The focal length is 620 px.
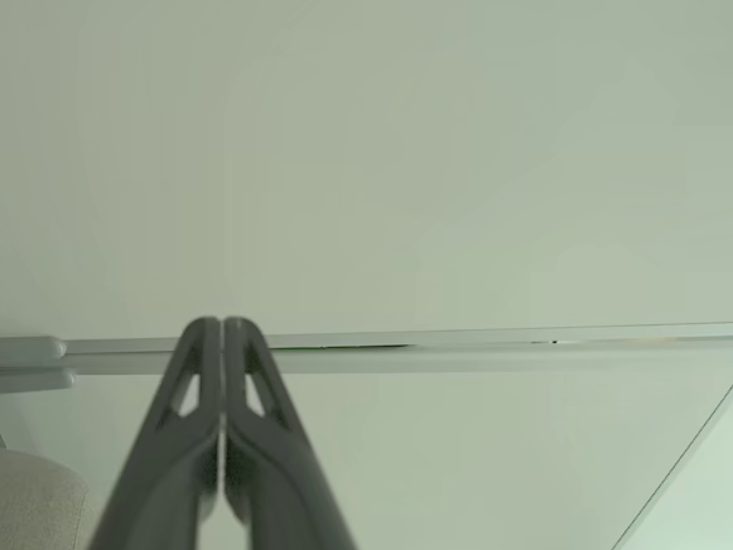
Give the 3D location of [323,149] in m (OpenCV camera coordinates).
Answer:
(-0.047, -0.136, 0.688)

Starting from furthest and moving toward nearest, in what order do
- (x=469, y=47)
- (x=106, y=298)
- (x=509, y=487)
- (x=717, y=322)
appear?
1. (x=509, y=487)
2. (x=717, y=322)
3. (x=106, y=298)
4. (x=469, y=47)

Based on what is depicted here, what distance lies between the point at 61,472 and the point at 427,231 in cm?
51.1

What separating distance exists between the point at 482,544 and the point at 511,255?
708 mm

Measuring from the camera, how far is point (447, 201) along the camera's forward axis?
2.496 ft

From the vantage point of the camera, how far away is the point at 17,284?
2.391ft

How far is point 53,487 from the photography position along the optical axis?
1.954ft

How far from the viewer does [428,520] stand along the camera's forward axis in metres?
1.20

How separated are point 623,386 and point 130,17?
84.1 centimetres

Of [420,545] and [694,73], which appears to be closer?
[694,73]

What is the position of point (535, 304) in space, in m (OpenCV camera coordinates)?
(0.213, 0.040, 0.889)

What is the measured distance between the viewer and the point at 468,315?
0.89 m

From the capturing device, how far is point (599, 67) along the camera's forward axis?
68.6 centimetres

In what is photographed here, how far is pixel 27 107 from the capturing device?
0.59 m

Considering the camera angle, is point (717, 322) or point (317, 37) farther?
point (717, 322)

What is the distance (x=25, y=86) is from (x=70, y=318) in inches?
13.08

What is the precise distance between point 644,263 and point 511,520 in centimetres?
59.4

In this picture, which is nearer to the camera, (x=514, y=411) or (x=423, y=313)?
(x=423, y=313)

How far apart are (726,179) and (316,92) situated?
47.4 cm

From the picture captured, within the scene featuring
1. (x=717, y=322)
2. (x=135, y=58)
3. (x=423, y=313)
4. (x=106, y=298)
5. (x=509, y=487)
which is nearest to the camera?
(x=135, y=58)

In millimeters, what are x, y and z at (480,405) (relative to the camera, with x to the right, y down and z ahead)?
(166, 199, 1000)

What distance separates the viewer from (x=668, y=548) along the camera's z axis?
1.35m

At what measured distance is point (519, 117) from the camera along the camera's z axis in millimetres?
707
